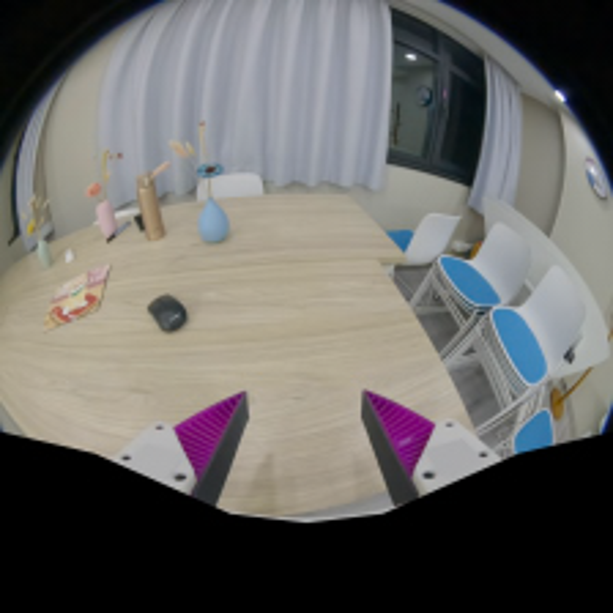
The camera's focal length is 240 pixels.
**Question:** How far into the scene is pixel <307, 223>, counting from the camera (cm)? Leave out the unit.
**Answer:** 72.7

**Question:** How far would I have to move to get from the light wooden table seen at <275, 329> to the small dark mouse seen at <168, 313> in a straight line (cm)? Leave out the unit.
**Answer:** 19.8

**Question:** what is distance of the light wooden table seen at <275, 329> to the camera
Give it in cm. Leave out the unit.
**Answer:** 41.6

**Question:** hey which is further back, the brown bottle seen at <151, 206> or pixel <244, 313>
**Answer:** brown bottle seen at <151, 206>

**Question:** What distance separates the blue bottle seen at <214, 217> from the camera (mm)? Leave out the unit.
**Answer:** 547

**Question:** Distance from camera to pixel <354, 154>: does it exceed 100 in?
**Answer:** No

